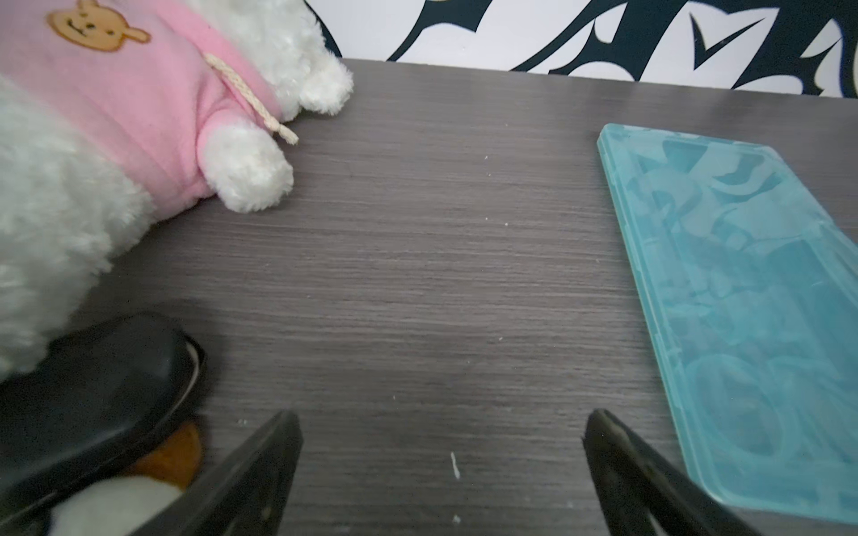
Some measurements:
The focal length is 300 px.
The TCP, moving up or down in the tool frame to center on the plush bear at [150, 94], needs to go 9.0 centimeters up.
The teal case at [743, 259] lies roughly 25.2 centimeters from the fingertips.
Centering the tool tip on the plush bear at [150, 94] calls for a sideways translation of 16.0 centimeters left.
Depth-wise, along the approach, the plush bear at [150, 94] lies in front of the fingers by 12.8 centimeters.
